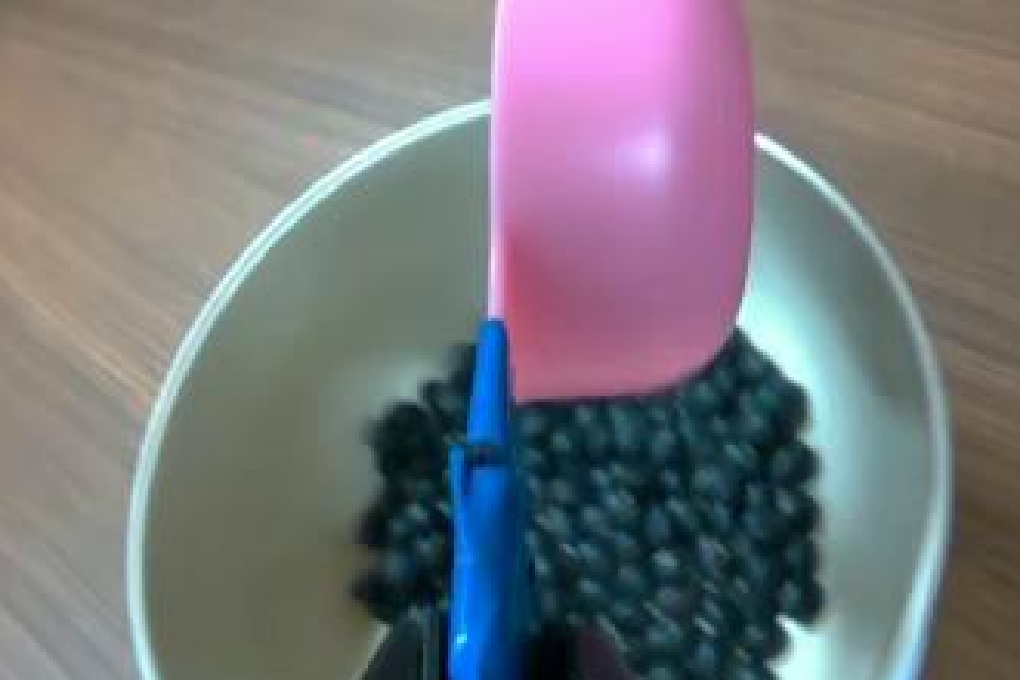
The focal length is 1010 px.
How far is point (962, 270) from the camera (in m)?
0.28
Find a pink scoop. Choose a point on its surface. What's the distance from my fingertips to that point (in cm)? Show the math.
Where the fingertips would meet: at (503, 675), depth ≈ 9.5 cm
Pink scoop: at (622, 103), depth ≈ 12.9 cm
Ahead = object depth − fingertip depth = 12.9 − 9.5 = 3.4 cm
Right of the fingertips ≈ 1.5 cm
Down from the fingertips ≈ -6.1 cm
Distance = √(ahead² + right² + down²) = √(3.4² + 1.5² + (-6.1)²) = 7.1 cm
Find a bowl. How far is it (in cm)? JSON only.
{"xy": [347, 298], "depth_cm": 25.7}
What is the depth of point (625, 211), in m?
0.13
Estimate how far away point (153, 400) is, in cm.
37.7
